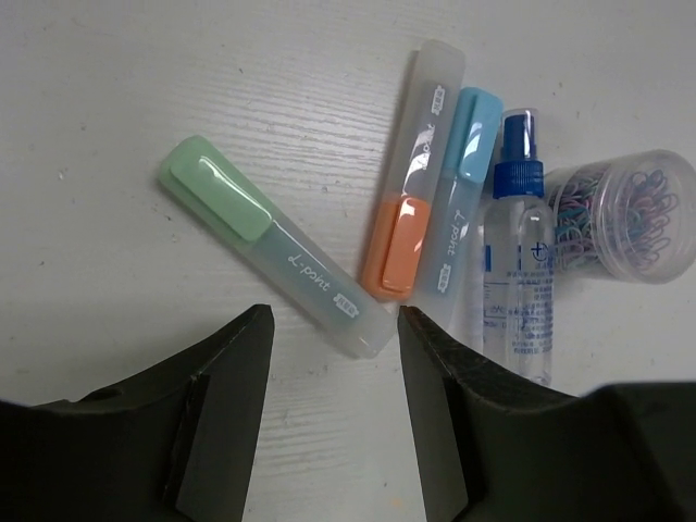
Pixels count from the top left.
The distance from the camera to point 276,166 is 180 millimeters.
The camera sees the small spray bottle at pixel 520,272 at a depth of 195 millimeters.
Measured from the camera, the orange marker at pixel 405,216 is 184 millimeters away.
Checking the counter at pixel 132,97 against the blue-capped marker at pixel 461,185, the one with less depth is the counter.
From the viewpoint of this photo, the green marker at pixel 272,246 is 167 millimeters away.
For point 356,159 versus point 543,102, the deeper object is point 543,102.
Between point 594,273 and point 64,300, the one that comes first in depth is point 64,300.
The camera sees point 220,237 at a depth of 175 millimeters.
